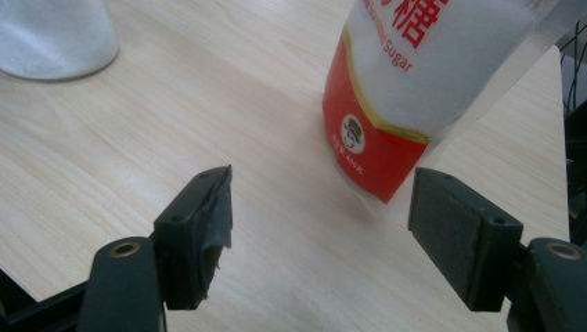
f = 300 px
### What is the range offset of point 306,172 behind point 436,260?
105 mm

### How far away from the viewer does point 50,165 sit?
162 mm

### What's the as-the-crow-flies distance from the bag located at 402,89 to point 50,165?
185 mm

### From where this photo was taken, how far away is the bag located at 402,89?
131 mm

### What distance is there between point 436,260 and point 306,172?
113 mm

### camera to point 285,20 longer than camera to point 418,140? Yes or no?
Yes

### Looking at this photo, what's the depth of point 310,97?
240 mm

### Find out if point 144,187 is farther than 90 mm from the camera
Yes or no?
Yes

